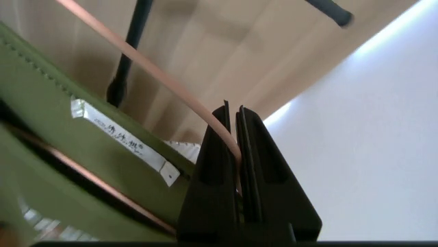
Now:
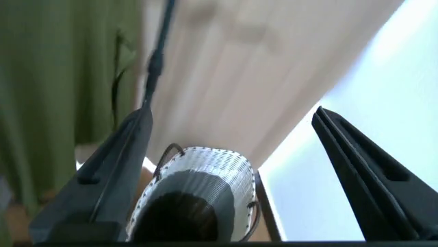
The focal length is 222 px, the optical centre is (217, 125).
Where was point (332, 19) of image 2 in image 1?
[320, 26]
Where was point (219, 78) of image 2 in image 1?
[195, 70]
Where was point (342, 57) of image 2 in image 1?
[323, 62]
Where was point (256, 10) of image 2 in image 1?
[242, 10]
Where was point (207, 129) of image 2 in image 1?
[180, 113]
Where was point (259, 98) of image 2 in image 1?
[235, 90]
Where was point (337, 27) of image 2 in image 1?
[324, 35]
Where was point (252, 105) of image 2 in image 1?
[228, 95]
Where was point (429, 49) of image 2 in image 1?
[401, 78]
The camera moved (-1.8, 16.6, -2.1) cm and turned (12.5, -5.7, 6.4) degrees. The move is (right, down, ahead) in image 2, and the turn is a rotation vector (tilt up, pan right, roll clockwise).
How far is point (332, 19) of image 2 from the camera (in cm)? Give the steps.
In image 1: (320, 26)
Lens distortion: small
Without the rotation = (320, 26) rotated by (-12.5, 5.7, -6.4) degrees = (330, 65)
Shift in y = 65 - 19 = 46 px
Pixels from centre = 65 - 125 = -60 px
Depth = (focal length · move down - pixels from centre · move ahead) / shift = (222 · 16.6 - (-60) · (-2.1)) / 46 = (3685.2 - 126) / 46 = 3559.2 / 46 = 77.4 cm
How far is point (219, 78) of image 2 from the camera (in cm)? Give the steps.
In image 1: (195, 70)
Lens distortion: small
Without the rotation = (195, 70) rotated by (-12.5, 5.7, -6.4) degrees = (214, 121)
Shift in y = 121 - 78 = 43 px
Pixels from centre = 121 - 125 = -4 px
Depth = (focal length · move down - pixels from centre · move ahead) / shift = (222 · 16.6 - (-4) · (-2.1)) / 43 = (3685.2 - 8.4) / 43 = 3676.8 / 43 = 85.5 cm
